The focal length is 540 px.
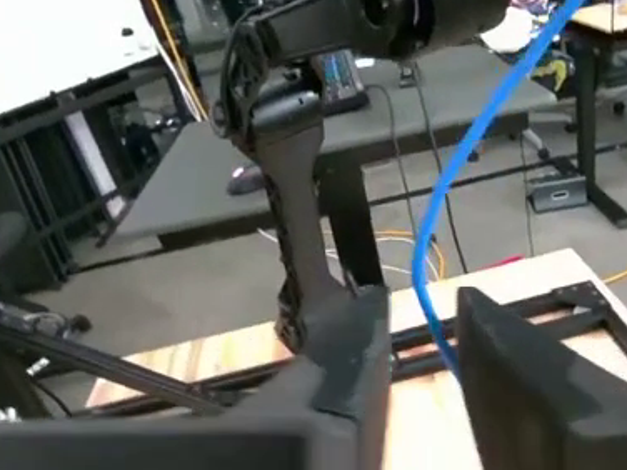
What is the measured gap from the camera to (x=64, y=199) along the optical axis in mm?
2872

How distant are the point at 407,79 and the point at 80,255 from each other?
2.44 meters

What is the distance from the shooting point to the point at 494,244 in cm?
225.5

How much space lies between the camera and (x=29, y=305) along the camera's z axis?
8.351 ft

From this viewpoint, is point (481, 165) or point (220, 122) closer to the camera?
point (220, 122)

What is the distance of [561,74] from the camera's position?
271.2cm

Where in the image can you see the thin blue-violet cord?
[499, 100]

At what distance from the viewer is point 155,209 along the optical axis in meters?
1.01

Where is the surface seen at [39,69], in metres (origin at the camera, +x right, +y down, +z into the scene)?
(-1.235, -0.757, 2.563)

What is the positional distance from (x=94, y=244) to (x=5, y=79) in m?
0.97

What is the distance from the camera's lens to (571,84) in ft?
9.17

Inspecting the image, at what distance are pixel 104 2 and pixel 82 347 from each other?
2.54 metres

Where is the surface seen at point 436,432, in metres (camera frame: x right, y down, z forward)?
(0.140, 0.224, 0.605)

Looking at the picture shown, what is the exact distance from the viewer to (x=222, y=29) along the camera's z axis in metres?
3.28

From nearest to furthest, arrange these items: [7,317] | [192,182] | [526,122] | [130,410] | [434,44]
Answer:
[434,44] → [7,317] → [130,410] → [526,122] → [192,182]

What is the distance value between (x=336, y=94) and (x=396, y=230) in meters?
1.57

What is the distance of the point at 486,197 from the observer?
262.1 cm

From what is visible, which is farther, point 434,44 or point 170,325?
point 170,325
